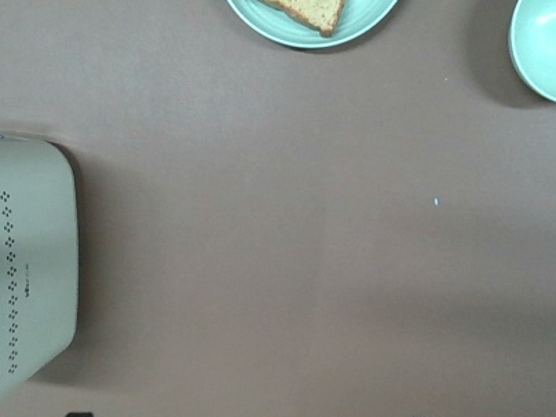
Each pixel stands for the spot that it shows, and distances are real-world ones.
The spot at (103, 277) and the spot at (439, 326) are 0.384 metres apart.
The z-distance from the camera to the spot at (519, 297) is 0.566 metres.
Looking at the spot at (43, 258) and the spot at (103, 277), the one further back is the spot at (103, 277).
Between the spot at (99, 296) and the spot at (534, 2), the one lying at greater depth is the spot at (99, 296).
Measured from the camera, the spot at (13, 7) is 0.584 metres away.
